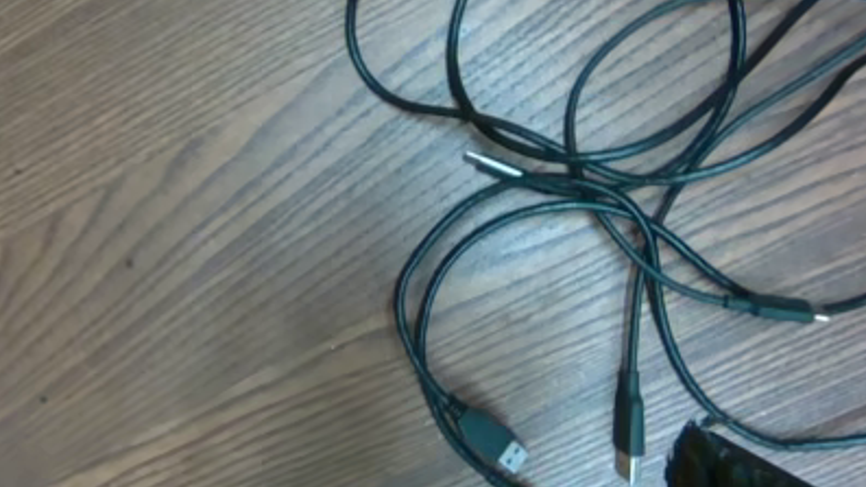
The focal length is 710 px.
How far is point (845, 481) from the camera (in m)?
0.31
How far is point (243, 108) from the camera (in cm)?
35.5
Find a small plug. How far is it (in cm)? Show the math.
Location: (489, 437)
Endpoints: (459, 415), (522, 464)
Size in the image = √((522 - 459)² + (464 - 415)²) = 80 px
Actual size ≈ 3.7 cm
Depth = focal length × actual size / size in the image = 710 × 3.7 / 80 = 32.8 cm
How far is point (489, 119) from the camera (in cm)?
33.6
